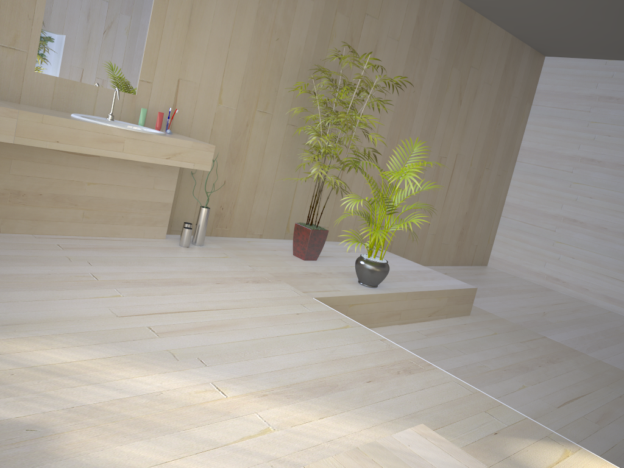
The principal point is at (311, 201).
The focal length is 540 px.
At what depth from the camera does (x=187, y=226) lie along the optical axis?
4031mm

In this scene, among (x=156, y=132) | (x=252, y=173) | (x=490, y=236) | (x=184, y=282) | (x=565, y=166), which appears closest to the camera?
(x=184, y=282)

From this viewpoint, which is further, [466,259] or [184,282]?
[466,259]

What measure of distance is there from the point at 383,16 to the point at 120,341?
158 inches

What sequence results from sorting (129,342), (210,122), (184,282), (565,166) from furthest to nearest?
(565,166)
(210,122)
(184,282)
(129,342)

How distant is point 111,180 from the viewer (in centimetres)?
360

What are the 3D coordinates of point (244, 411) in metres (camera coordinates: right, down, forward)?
(-0.24, 0.73, 1.89)

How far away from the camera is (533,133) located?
7444 mm

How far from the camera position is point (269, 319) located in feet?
9.33

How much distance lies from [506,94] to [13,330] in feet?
21.0

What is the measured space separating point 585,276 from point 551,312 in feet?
4.61

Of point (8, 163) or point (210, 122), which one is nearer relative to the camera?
point (8, 163)

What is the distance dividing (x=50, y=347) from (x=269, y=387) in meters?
0.84

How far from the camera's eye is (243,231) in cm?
463

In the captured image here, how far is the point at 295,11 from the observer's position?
14.5 feet

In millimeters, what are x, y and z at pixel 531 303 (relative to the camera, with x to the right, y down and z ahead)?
(2422, 1126, 5948)

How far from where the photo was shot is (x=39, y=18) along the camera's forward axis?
3.21 metres

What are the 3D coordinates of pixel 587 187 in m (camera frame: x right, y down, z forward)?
(3.51, -0.18, 6.89)

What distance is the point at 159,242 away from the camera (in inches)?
152

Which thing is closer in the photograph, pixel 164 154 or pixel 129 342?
pixel 129 342

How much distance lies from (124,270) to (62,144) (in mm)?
778

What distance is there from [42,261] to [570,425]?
3.06 metres

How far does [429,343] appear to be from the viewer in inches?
152
